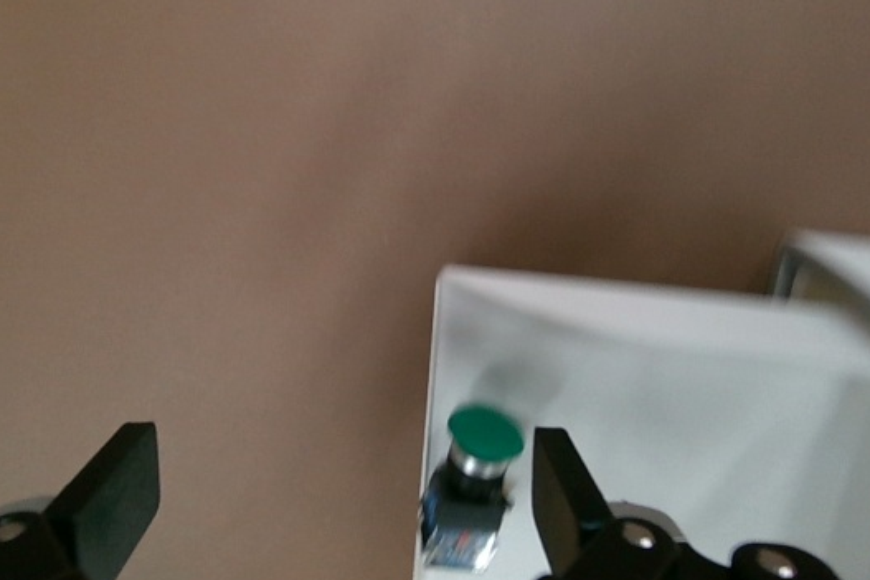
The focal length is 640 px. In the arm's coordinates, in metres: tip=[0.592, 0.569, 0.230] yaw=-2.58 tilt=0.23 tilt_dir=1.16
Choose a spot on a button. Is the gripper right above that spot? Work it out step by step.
Button: pixel (476, 483)
Where the gripper would land: (444, 219)
Error right in the picture ~ 0.027 m
Error up in the picture ~ -0.111 m
Picture right, in the arm's axes = (cos(yaw), sin(yaw)) = (cos(-2.58), sin(-2.58)) = (-0.846, -0.533)
Picture up, in the arm's axes = (-sin(yaw), cos(yaw)) = (0.533, -0.846)
Move = error right * picture right + error up * picture up = 0.027 * (-0.846, -0.533) + (-0.111) * (0.533, -0.846) = (-0.082, 0.080) m
Goal = tip + move = (0.592, 0.569) + (-0.082, 0.080) = (0.510, 0.649) m
Distance to move = sqrt((-0.082)**2 + 0.080**2) = 0.115 m
Lined up (within 0.02 m)? 0.115 >= 0.02, so no
